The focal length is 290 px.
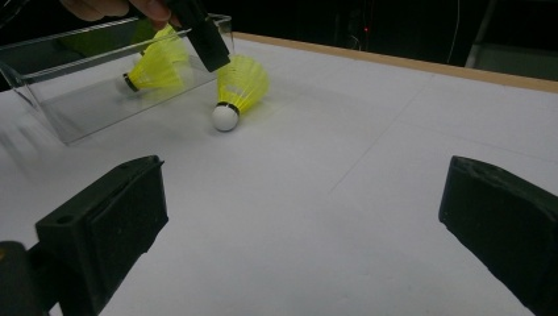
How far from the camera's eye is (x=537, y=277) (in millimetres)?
62

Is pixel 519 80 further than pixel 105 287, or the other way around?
pixel 519 80

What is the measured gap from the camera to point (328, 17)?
140.2 centimetres

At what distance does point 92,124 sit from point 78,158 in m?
0.049

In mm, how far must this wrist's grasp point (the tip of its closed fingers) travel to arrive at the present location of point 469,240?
57

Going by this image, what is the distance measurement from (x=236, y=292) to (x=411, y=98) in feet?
0.948

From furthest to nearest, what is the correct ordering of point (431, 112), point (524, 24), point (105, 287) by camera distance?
point (524, 24) > point (431, 112) > point (105, 287)

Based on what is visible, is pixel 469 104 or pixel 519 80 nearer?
pixel 469 104

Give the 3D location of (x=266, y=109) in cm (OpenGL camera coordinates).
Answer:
(-1.3, 5.7, -33.1)

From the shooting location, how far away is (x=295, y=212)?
0.680 ft

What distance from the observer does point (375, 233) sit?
189mm

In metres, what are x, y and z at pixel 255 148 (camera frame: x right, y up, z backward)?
(-0.021, 0.010, -0.273)

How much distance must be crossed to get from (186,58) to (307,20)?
1.218 m

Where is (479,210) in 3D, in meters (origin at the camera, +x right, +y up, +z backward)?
(0.053, -0.013, -0.075)

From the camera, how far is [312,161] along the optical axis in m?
0.252

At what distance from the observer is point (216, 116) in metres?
0.287

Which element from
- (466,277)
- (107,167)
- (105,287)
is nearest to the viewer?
(105,287)

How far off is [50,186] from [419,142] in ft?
1.091

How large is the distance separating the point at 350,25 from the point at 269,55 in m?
1.163

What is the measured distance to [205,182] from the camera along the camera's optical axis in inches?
9.40

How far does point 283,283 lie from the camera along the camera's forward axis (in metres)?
0.166

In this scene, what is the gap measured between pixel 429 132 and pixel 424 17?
52.60 inches

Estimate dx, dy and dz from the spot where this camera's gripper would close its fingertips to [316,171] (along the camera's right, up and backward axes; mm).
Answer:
(24, -3, -129)

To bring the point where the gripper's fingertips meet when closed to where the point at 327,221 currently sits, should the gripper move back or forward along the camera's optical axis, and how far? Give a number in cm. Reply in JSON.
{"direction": "forward", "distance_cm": 8.7}

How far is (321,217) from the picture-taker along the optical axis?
20.2 centimetres

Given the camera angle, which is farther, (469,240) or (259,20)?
(259,20)

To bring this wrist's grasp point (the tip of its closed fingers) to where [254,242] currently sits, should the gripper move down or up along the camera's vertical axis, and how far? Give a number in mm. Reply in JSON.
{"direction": "down", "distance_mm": 47}
